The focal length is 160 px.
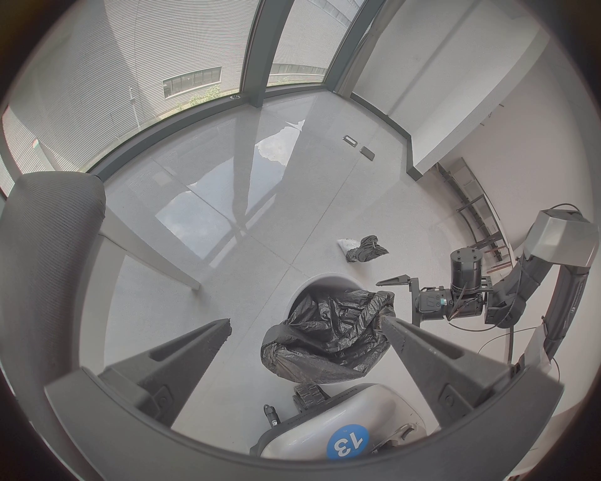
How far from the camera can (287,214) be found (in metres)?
0.64

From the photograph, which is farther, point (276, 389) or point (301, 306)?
point (276, 389)

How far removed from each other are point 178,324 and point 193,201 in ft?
1.38

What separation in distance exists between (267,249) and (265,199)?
8.35 inches

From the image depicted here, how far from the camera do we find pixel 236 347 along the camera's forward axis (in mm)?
402

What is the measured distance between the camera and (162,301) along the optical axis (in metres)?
0.37

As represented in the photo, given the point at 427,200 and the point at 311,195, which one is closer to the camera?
the point at 311,195

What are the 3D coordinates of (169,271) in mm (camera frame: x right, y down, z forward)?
(-220, 52, 227)

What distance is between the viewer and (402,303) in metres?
0.66

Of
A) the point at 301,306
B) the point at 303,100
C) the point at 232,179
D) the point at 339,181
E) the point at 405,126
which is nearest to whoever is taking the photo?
the point at 301,306

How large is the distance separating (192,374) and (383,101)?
2724 millimetres

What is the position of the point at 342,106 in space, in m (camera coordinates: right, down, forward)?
(0.479, -1.514, 1.466)

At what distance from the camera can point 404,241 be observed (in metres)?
0.83

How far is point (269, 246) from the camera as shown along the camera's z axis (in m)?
0.56

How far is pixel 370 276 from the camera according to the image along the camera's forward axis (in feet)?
2.14

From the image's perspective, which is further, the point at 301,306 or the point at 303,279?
the point at 303,279

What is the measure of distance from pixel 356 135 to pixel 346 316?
1426 millimetres

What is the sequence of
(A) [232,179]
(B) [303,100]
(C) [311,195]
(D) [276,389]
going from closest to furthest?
(D) [276,389] < (A) [232,179] < (C) [311,195] < (B) [303,100]

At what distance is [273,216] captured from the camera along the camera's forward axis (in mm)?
615

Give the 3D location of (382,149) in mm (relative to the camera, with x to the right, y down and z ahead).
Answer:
(762, -842, 1276)

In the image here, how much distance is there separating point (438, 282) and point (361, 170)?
0.88 meters

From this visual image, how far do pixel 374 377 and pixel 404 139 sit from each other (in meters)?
2.65

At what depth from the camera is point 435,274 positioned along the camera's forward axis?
83.1 centimetres
